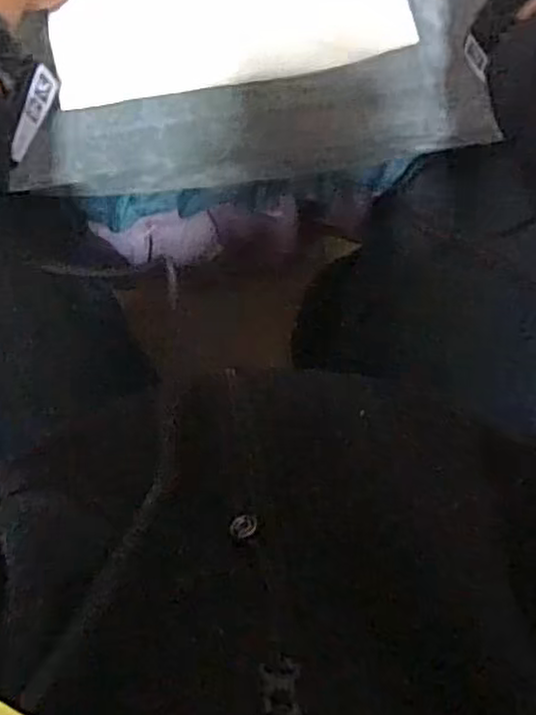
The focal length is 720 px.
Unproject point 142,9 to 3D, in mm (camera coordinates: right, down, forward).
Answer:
(-85, -238, 455)

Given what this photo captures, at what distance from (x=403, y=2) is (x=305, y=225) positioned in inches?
10.23

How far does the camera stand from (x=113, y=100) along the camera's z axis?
1.506 ft

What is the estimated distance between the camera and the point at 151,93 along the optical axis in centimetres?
46.3

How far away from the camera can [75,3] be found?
0.445 metres

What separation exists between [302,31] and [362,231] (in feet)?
0.795

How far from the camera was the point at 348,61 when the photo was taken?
458mm

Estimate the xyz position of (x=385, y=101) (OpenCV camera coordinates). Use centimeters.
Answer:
(7.8, -17.6, 48.0)

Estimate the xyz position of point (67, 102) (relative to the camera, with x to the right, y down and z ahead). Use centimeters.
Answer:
(-13.4, -17.2, 44.9)

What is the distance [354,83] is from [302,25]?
52mm

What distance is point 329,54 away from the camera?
459mm

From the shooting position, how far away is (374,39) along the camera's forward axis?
1.478 ft

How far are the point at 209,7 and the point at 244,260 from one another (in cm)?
27.2

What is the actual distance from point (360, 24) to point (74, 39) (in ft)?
0.622

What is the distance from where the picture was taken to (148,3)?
1.495 ft

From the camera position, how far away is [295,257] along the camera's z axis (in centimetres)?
69.4

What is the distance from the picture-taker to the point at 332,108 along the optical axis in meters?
0.482
